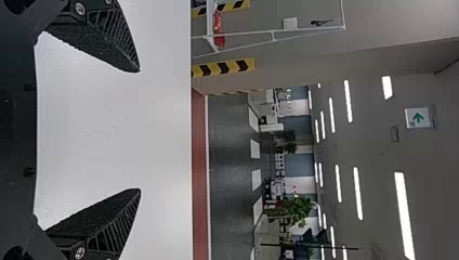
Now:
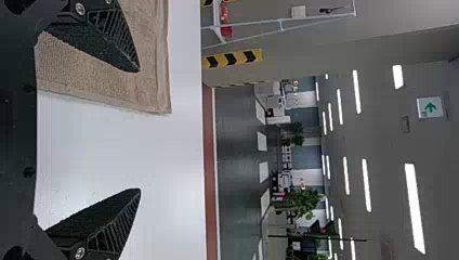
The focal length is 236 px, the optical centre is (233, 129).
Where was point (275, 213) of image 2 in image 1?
[268, 221]
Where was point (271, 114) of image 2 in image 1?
[264, 121]
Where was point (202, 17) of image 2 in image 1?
[195, 26]
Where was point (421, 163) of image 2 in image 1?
[411, 172]
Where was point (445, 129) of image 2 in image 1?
[432, 139]
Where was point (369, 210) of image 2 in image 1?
[361, 218]
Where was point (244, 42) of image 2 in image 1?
[236, 52]
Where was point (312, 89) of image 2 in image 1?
[305, 97]
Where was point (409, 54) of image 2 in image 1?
[397, 67]
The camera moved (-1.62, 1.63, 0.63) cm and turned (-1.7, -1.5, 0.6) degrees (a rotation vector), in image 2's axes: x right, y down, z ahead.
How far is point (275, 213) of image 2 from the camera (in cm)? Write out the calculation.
Same point in image 1: (268, 221)
Lens distortion: small
With the camera's turn undone = (268, 221) rotated by (1.7, 1.5, -0.6) degrees = (275, 213)
Parallax in x = 275 - 275 = 0 px, too small to triangulate
Estimated depth ≈ 843.1 cm
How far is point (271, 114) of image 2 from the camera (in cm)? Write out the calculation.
Same point in image 1: (264, 121)
Lens distortion: small
With the camera's turn undone = (264, 121) rotated by (1.7, 1.5, -0.6) degrees = (270, 114)
Parallax in x = 270 - 271 = -1 px, too small to triangulate
Estimated depth ≈ 941.8 cm
